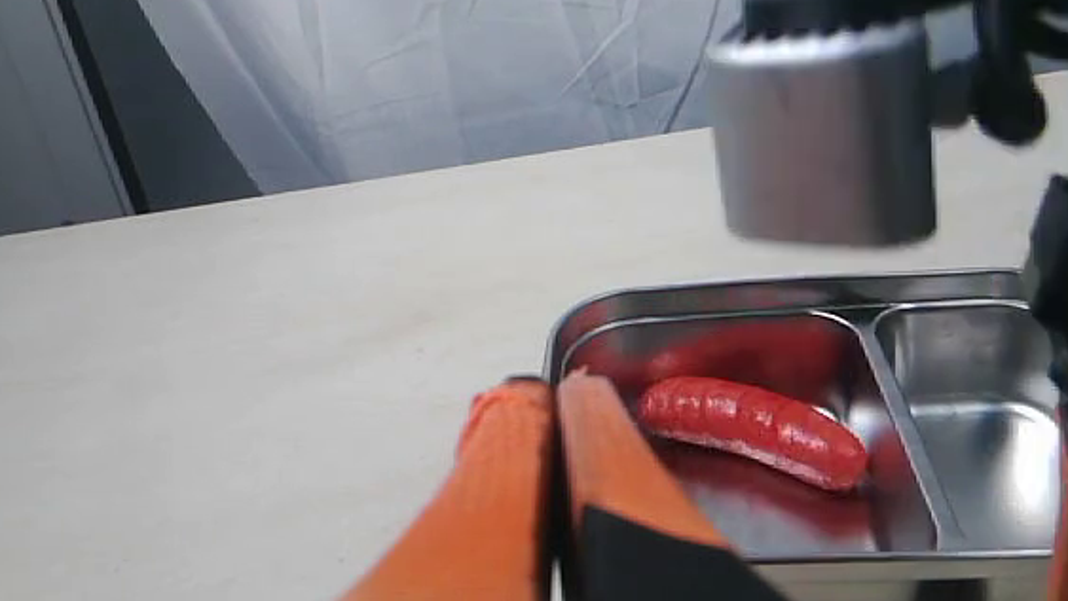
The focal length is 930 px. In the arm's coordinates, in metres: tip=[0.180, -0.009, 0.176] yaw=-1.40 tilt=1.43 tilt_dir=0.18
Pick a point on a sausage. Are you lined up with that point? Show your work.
Sausage: at (742, 419)
Going straight down, the gripper lands: below the picture
Error right in the picture ~ 0.068 m
Error up in the picture ~ 0.205 m
Picture right, in the arm's axes = (cos(yaw), sin(yaw)) = (cos(-1.40), sin(-1.40)) = (0.170, -0.985)
Picture up, in the arm's axes = (-sin(yaw), cos(yaw)) = (0.985, 0.170)
Move = error right * picture right + error up * picture up = 0.068 * (0.170, -0.985) + 0.205 * (0.985, 0.170) = (0.213, -0.032) m
Goal = tip + move = (0.180, -0.009) + (0.213, -0.032) = (0.393, -0.041) m
Distance to move = sqrt(0.213**2 + (-0.032)**2) = 0.215 m
Lined up (within 0.02 m)? 0.215 >= 0.02, so no
